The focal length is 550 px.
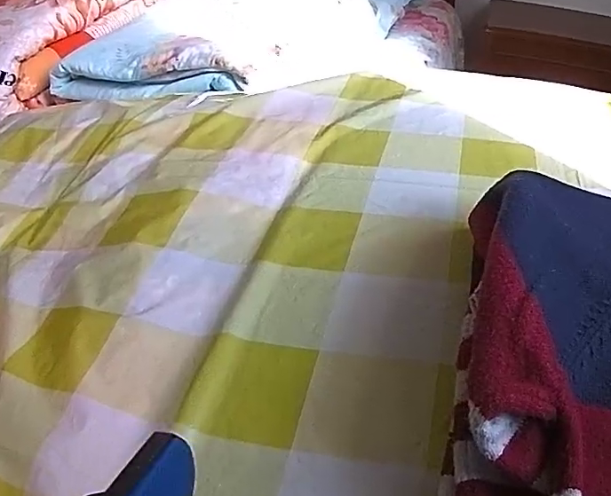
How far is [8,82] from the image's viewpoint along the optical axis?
95.4 cm

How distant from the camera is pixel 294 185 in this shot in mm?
369

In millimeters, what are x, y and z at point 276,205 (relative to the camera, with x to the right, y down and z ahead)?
(-19, -27, 354)

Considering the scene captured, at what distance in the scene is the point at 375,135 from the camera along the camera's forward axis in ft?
1.37

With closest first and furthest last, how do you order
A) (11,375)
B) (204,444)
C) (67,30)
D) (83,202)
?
1. (204,444)
2. (11,375)
3. (83,202)
4. (67,30)

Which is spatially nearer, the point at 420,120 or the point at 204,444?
the point at 204,444

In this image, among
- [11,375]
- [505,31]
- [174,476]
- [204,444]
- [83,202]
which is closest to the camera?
[174,476]

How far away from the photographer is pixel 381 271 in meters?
0.30

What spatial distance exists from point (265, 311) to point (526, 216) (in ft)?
0.45

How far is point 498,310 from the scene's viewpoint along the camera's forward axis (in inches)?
7.29

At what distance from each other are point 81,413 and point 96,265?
0.11 metres

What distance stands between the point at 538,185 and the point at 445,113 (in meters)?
0.20

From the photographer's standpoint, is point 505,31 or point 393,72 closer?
point 393,72

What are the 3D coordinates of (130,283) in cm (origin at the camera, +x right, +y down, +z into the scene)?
(-10.2, 1.9, 30.4)

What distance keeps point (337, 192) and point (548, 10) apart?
4.983 ft

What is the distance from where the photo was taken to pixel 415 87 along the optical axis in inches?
19.09

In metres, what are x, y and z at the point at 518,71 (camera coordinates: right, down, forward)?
(0.571, -0.500, 1.375)

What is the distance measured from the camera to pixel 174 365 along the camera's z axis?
0.26 metres

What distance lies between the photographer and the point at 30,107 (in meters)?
1.05

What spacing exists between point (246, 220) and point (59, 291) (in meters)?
0.13

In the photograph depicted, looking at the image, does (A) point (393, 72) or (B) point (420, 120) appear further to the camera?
(A) point (393, 72)

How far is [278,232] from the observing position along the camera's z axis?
332 millimetres

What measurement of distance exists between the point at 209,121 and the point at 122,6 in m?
1.03
